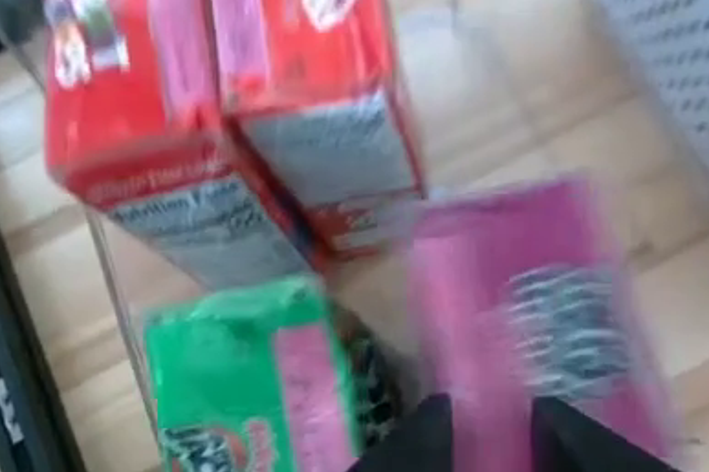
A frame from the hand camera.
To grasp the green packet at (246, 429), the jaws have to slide left.
